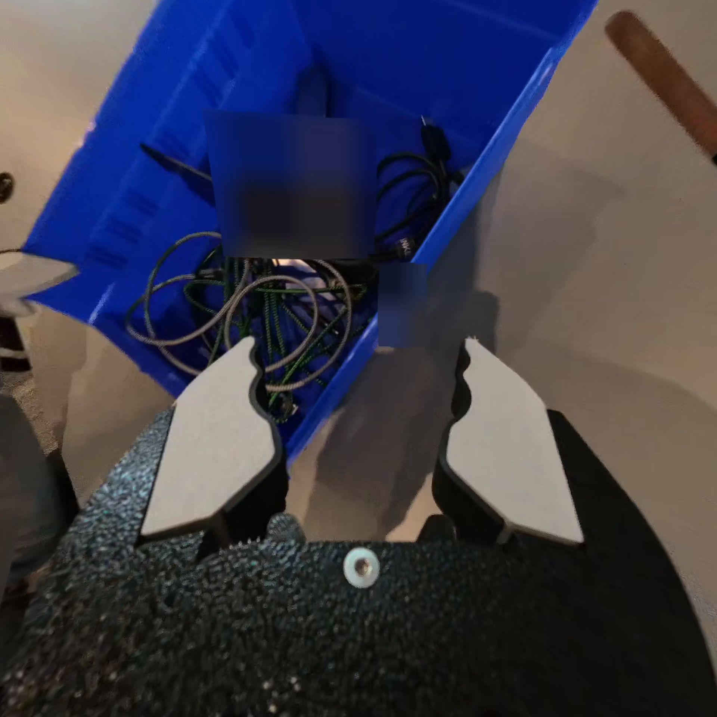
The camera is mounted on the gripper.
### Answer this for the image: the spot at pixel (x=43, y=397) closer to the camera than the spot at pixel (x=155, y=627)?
no

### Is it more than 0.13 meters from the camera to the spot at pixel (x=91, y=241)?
yes

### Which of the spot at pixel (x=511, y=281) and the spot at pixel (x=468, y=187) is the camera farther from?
the spot at pixel (x=511, y=281)

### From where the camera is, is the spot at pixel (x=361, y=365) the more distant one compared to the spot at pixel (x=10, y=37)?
no

